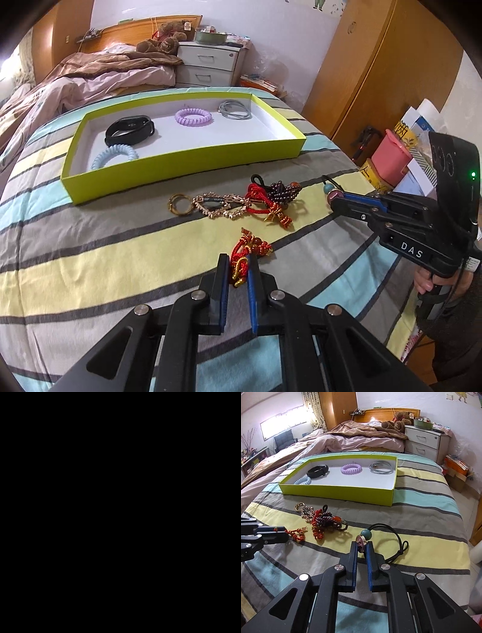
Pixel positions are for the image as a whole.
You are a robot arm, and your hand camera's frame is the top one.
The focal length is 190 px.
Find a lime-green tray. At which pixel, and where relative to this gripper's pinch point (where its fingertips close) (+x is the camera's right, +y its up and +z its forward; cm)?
[187, 161], offset (-4.7, 8.0, 3.1)

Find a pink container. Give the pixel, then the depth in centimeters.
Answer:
(391, 157), 62.2 centimeters

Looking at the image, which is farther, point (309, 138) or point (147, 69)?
point (147, 69)

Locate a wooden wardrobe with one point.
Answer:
(391, 75)

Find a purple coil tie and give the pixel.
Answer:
(193, 116)

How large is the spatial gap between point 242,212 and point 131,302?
0.385 feet

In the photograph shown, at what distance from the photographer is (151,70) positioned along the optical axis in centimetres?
68.9

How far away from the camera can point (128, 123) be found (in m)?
0.195

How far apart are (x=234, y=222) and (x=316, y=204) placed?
99mm

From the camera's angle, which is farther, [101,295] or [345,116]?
[345,116]

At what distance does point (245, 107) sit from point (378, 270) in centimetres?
32.2

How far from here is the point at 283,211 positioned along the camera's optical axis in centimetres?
17.8

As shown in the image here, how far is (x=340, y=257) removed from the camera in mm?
158

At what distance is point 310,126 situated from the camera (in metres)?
0.330

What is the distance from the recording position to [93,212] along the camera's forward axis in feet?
0.420

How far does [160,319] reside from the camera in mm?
62

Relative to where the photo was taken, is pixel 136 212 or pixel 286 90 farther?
pixel 286 90

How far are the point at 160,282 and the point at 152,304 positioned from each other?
17mm

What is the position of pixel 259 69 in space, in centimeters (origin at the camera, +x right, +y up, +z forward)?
(16.8, 114.1, 117.4)

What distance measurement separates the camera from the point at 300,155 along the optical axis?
0.244 m

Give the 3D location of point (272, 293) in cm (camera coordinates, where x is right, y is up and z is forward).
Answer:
(1.5, -3.7, 7.7)

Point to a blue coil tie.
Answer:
[116,155]

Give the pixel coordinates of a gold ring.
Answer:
(178,204)
